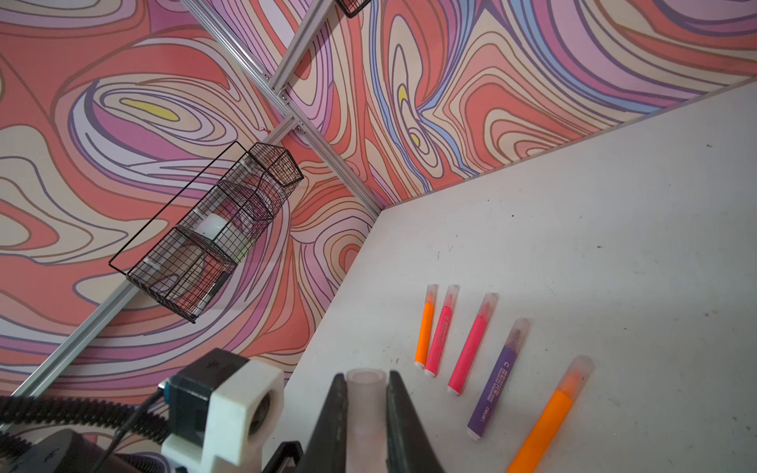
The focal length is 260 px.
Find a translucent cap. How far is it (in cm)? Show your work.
Location: (519, 332)
Endpoints: (511, 349), (525, 319)
Span in the image = √((525 - 511)² + (349 - 319)²) = 33 px
True span ≈ 4.0 cm
Distance from the camera = focal length × true span / span in the image = 260 × 4.0 / 33 = 31.5 cm
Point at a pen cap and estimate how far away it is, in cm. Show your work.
Location: (574, 380)
Endpoints: (565, 393), (588, 357)
Span in the image = √((588 - 565)² + (393 - 357)²) = 43 px
True span ≈ 4.2 cm
Distance from the camera = focal length × true span / span in the image = 260 × 4.2 / 43 = 25.4 cm
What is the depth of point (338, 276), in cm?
80.8
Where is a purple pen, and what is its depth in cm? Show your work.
Location: (495, 385)
Endpoints: (472, 437), (525, 319)
Span in the image = √((525 - 472)² + (437 - 319)²) = 129 px
True span ≈ 14.1 cm
Distance from the camera = focal length × true span / span in the image = 260 × 14.1 / 129 = 28.4 cm
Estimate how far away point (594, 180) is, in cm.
39.3
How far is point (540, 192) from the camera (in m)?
0.449
